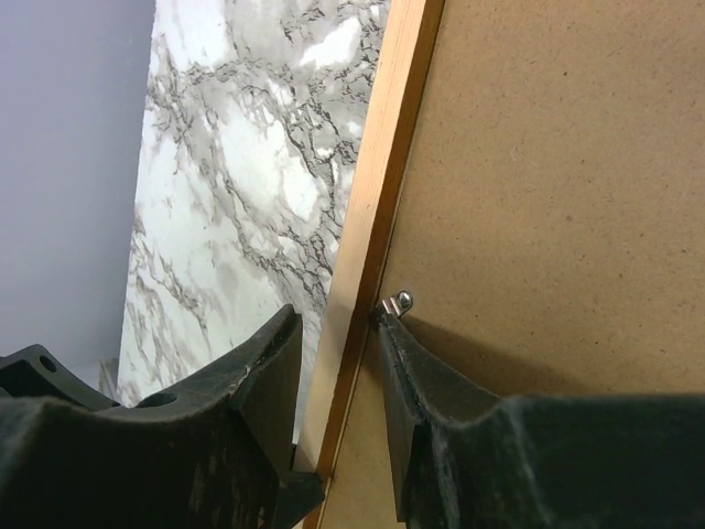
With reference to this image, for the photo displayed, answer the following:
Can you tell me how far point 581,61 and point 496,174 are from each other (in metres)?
0.03

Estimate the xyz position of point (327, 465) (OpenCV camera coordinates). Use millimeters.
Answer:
(-12, 81, 176)

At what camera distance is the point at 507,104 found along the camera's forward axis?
0.11m

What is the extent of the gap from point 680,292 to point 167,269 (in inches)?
13.31

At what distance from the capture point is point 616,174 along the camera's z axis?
3.77 inches

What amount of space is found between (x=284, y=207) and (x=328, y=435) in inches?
4.34

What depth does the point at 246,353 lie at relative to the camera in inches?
4.10

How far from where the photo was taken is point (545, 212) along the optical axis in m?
0.11

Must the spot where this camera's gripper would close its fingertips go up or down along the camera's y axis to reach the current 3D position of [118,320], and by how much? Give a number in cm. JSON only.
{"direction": "down", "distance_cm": 4.4}

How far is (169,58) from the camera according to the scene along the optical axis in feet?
1.06

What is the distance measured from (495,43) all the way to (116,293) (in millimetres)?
509

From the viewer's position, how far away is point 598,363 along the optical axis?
4.01 inches

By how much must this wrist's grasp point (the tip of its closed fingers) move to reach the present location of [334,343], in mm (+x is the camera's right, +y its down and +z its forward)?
(-2, 8, 10)

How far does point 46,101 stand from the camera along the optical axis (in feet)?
1.23

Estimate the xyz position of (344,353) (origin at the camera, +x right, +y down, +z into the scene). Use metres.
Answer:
(-0.004, 0.031, 0.157)

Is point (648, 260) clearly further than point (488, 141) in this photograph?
No

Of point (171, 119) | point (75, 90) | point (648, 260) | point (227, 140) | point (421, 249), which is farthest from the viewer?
point (75, 90)

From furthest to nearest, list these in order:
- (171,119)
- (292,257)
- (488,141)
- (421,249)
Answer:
(171,119) → (292,257) → (421,249) → (488,141)

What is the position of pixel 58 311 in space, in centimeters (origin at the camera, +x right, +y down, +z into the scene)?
(-32.9, 4.8, 47.3)

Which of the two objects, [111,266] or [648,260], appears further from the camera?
[111,266]

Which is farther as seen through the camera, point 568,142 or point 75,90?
point 75,90

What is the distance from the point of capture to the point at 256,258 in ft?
0.79

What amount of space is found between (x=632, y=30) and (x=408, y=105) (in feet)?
0.20

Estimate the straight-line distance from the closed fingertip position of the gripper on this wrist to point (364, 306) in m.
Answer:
0.01

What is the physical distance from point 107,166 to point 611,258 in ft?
1.51

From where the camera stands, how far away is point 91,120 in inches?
15.75

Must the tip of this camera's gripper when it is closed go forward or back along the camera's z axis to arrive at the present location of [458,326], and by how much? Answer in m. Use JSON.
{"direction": "back", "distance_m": 0.019}
